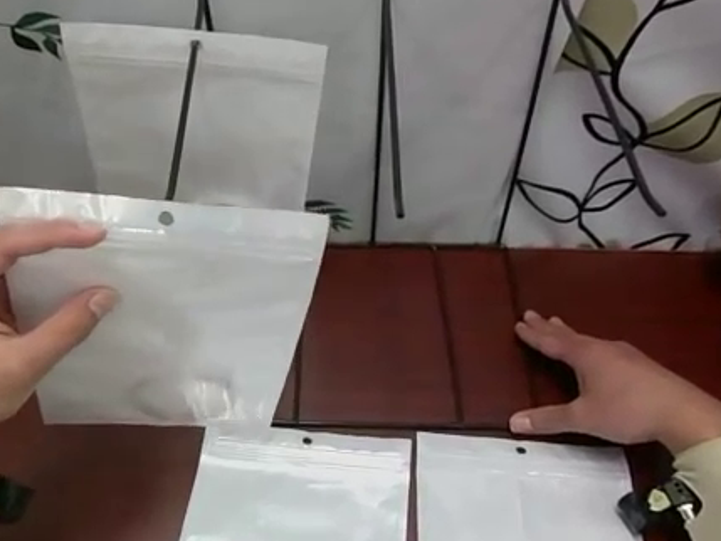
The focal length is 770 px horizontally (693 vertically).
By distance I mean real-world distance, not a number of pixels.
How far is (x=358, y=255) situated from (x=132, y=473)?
12.15 inches

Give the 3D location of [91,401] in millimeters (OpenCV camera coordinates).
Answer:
(-181, 98, 499)

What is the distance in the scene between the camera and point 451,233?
740 mm

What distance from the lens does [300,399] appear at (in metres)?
0.625

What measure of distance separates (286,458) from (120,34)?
0.348 meters

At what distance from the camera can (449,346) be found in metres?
0.671

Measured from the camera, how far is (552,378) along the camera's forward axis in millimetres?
660

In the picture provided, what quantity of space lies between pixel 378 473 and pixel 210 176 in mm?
280

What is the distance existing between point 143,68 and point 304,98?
0.104 meters

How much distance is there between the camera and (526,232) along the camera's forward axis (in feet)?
2.418

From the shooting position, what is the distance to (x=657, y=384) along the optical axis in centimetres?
54.3

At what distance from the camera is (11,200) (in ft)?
1.195

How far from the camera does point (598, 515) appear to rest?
56.2 cm

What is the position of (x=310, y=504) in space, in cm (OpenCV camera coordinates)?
(-3.7, 19.2, 55.7)

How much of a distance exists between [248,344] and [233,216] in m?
0.112

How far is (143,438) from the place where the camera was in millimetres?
577

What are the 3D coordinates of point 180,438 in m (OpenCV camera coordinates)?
(-0.139, 0.144, 0.578)
